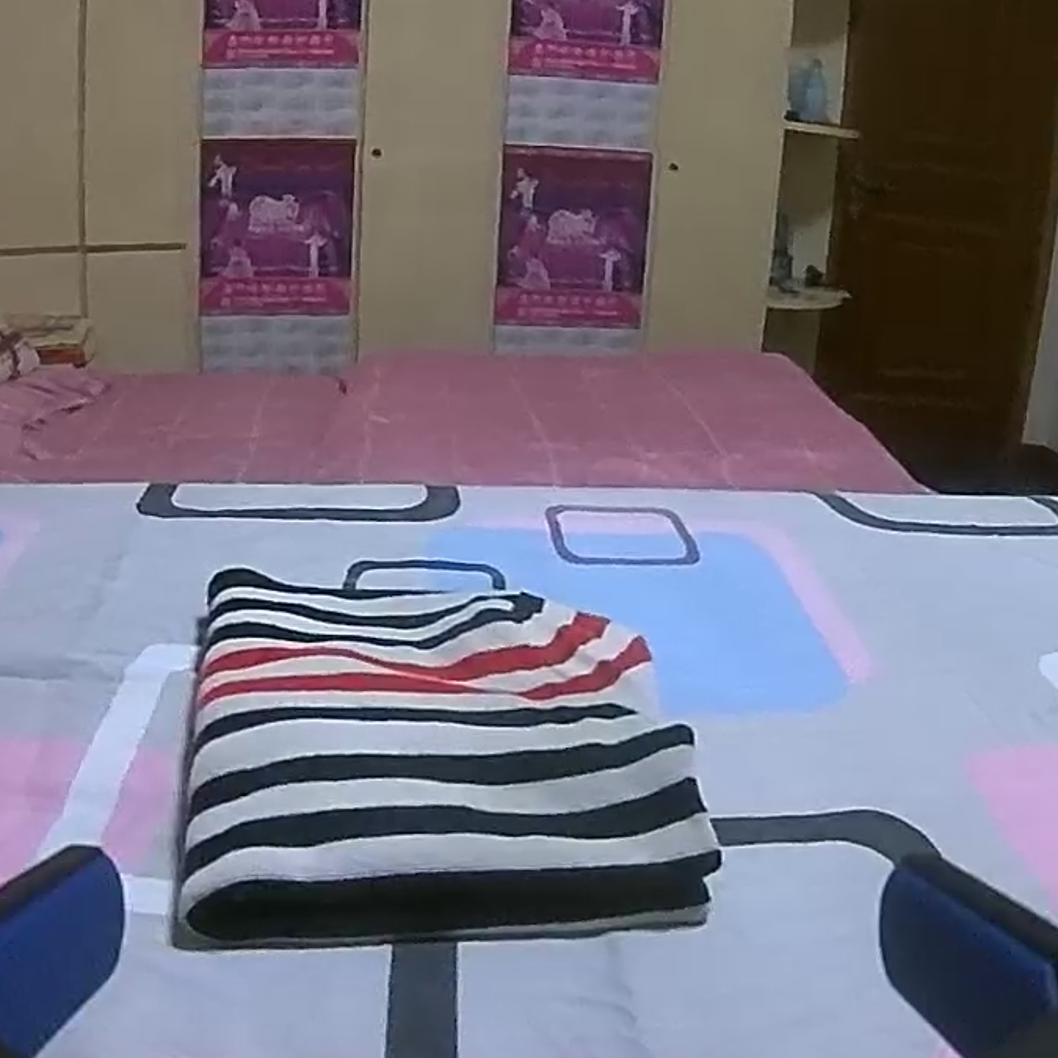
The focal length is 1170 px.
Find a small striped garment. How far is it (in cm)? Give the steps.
Location: (441, 756)
Endpoints: (181, 760), (695, 744)
Size in pixels = √((695 − 181)² + (760 − 744)²) = 514 px
True size ≈ 23.3 cm
Depth = focal length × true size ÷ size in pixels = 1170 × 23.3 ÷ 514 = 53.0 cm
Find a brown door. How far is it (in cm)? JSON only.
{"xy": [958, 144], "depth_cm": 340.2}
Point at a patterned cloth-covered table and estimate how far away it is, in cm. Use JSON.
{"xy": [848, 803], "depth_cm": 57.4}
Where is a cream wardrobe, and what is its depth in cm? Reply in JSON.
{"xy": [411, 38], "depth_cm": 268.4}
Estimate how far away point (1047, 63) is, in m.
3.31
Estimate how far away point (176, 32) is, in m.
2.59
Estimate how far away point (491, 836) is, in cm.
47.3
